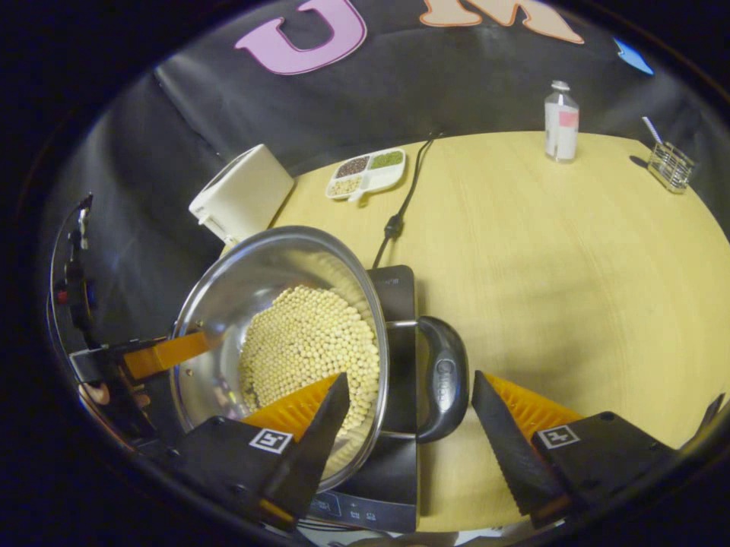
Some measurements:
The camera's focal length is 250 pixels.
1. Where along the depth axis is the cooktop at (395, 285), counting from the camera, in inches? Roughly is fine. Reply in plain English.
Relative to the camera, the cooktop at (395, 285) sits at a depth of 9 in.
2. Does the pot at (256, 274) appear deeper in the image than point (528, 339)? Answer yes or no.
Yes
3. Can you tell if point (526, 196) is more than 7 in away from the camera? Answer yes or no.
Yes
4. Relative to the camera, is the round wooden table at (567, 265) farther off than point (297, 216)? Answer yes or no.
No
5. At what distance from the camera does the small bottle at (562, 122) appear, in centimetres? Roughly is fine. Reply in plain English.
Along the camera's viewing axis, the small bottle at (562, 122) is 22 cm out.
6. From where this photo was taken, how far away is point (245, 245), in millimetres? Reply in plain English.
In this image, the depth of point (245, 245) is roughly 245 mm.
